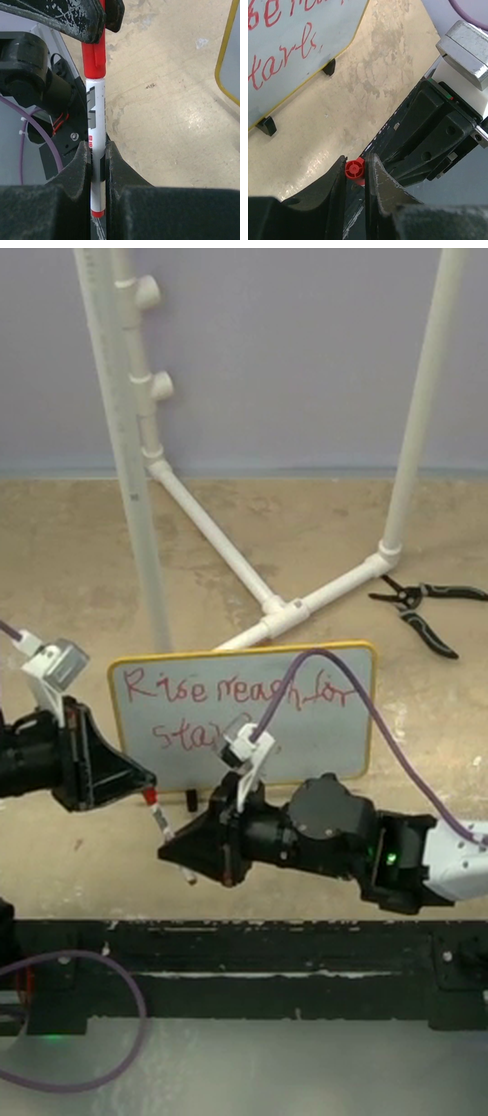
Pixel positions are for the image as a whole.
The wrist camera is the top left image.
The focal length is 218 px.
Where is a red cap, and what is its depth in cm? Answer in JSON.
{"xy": [94, 55], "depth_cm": 9.8}
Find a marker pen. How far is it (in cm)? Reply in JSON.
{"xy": [96, 115], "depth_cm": 11.2}
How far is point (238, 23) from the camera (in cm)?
17.9
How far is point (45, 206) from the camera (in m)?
0.032
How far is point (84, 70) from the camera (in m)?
0.105
